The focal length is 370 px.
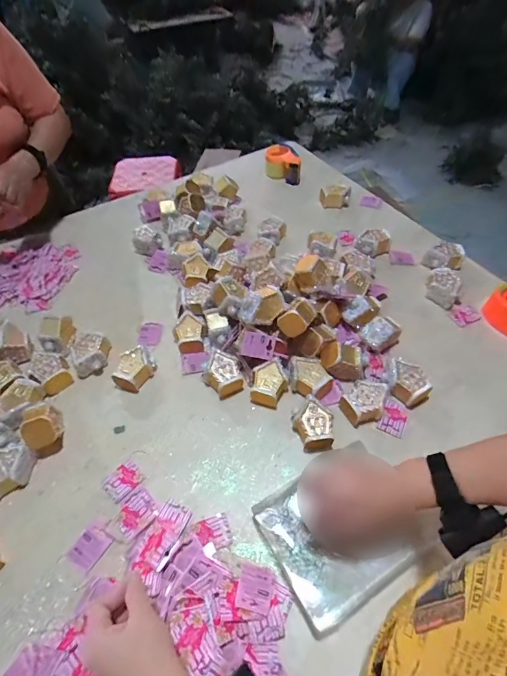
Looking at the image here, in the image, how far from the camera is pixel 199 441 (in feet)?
2.120

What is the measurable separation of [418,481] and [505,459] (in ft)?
0.312

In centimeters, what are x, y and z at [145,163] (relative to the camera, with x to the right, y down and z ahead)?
(-48.0, -77.5, 164.2)

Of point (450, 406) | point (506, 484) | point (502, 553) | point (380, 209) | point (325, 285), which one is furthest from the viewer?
point (380, 209)

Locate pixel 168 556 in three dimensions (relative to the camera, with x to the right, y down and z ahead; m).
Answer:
(-0.119, 0.306, 0.517)

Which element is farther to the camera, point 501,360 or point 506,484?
point 501,360

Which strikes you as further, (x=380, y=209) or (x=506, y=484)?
(x=380, y=209)

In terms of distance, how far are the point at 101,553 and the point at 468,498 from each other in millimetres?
499

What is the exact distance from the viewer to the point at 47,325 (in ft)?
2.434

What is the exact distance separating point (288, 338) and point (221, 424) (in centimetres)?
20.5

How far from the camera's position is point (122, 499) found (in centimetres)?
58.4

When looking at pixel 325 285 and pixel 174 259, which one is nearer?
pixel 325 285

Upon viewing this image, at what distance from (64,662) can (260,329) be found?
0.539 m

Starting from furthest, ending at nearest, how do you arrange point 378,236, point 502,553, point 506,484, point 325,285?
point 378,236 > point 325,285 > point 506,484 > point 502,553

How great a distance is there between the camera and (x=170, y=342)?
0.777m

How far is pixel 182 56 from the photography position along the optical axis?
6.973 feet

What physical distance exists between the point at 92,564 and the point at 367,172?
2525mm

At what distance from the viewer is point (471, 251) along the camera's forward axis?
229.8 cm

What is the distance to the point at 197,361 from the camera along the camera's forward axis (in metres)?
0.736

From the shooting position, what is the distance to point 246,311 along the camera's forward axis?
67.8 cm

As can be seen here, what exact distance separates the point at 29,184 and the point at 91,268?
0.918ft

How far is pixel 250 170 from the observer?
43.14 inches

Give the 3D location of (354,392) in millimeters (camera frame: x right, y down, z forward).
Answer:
(179, 96, 652)
